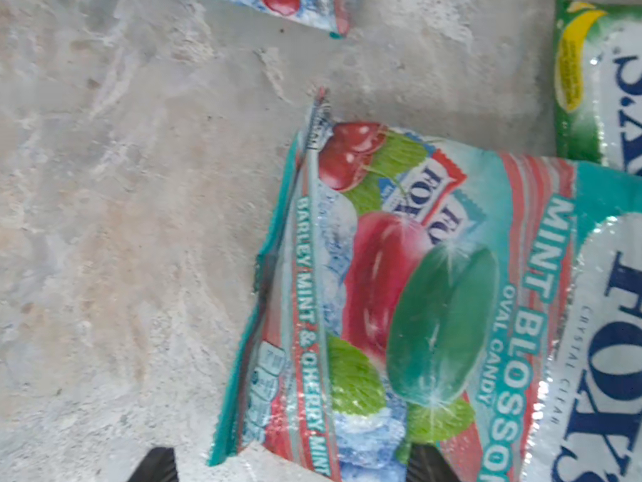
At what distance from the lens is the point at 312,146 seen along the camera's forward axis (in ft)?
0.568

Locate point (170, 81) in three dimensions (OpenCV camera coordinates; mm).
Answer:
(-66, -64, 199)

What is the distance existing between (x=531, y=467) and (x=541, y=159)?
0.094 metres

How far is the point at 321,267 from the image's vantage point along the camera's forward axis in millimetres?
171

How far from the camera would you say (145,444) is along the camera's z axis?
0.648 ft

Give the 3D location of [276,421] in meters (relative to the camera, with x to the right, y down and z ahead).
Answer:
(-0.016, 0.057, 0.170)

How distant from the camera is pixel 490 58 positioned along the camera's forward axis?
200 millimetres

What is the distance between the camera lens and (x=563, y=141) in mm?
185

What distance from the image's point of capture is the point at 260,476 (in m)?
0.198

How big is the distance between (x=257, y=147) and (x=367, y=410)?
10.4cm

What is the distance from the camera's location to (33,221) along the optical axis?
0.198 metres

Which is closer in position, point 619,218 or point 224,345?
point 619,218

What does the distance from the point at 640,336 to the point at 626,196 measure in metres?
0.041

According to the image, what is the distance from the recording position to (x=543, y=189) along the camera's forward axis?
16.5cm

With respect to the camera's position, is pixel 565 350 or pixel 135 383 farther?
pixel 135 383

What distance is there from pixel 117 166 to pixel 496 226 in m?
0.152

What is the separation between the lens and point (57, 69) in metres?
0.199

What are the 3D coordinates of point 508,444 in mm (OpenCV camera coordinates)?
(59, 60, 165)

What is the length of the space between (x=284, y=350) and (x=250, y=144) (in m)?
0.081

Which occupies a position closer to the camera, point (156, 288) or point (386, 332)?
point (386, 332)
